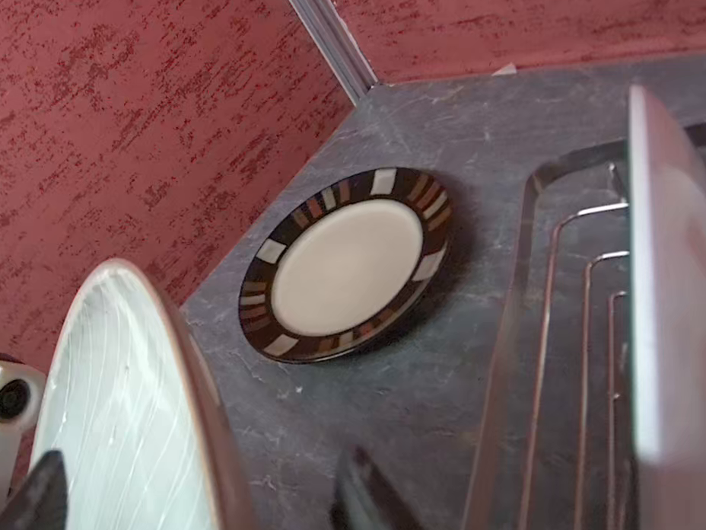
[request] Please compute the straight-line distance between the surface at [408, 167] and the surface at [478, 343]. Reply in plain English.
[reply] The actual distance between the surface at [408, 167] and the surface at [478, 343] is close to 191 mm.
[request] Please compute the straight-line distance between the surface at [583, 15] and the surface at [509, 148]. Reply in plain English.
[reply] The actual distance between the surface at [583, 15] and the surface at [509, 148] is close to 146 mm.
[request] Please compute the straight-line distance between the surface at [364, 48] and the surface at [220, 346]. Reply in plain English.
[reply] The actual distance between the surface at [364, 48] and the surface at [220, 346] is close to 468 mm.
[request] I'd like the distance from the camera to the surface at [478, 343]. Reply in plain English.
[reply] The surface at [478, 343] is at a depth of 410 mm.
